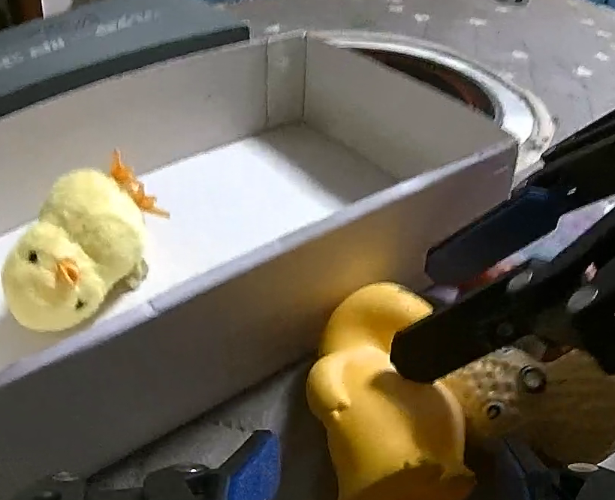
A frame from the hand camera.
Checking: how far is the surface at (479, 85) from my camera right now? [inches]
18.6 inches.

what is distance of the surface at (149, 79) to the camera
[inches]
12.4 inches.

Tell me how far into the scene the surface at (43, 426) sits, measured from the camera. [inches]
6.3 inches.

